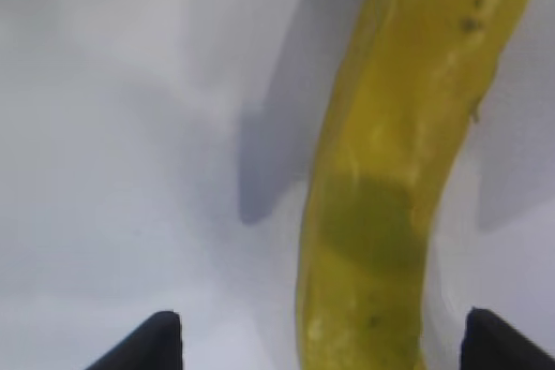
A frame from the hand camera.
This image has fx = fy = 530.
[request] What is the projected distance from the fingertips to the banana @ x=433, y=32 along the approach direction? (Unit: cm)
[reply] Approximately 1.2 centimetres.
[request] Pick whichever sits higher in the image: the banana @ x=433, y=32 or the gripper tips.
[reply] The banana @ x=433, y=32 is higher in the image.
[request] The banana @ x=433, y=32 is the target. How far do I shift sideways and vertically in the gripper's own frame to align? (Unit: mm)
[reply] The in-plane displacement from the gripper axis to the banana @ x=433, y=32 amounts to 22 millimetres to the right and 68 millimetres up.
